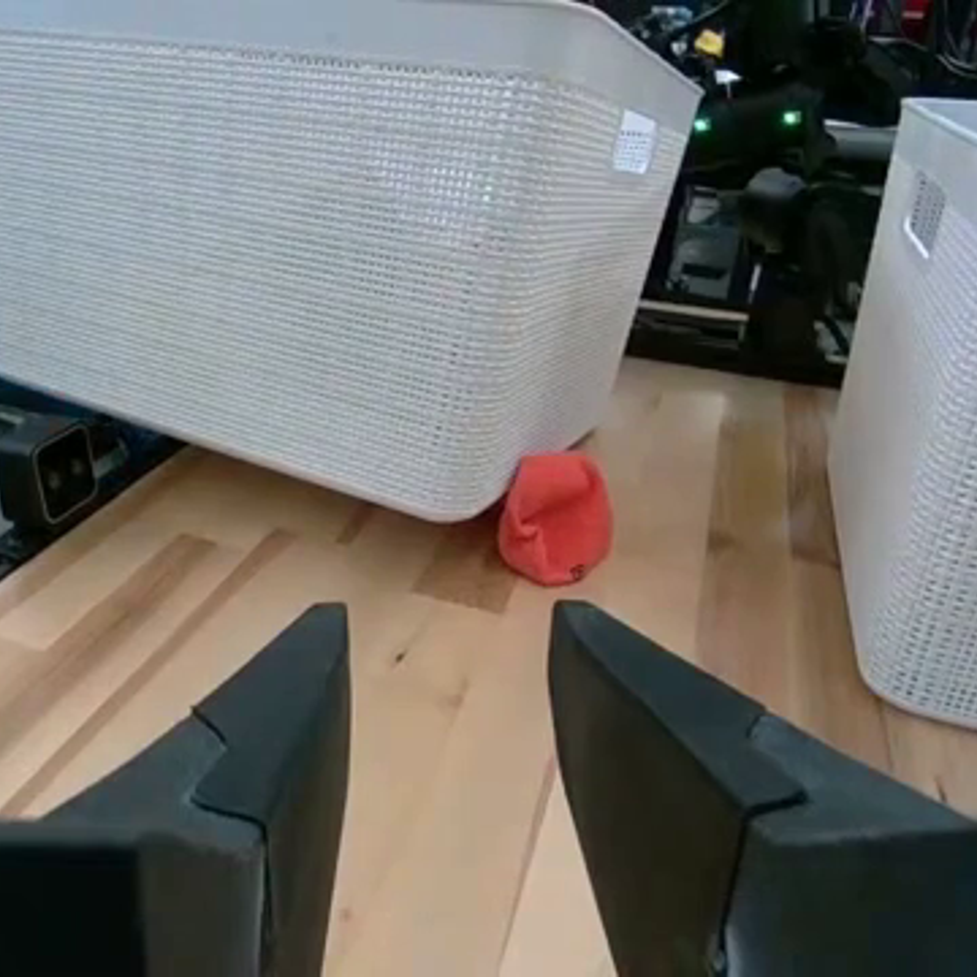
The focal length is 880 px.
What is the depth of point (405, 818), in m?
0.311
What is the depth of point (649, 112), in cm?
43.3
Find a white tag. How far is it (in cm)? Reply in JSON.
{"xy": [633, 150], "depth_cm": 43.3}
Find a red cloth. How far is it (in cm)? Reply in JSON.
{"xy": [554, 527], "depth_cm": 45.0}
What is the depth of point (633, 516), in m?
0.504
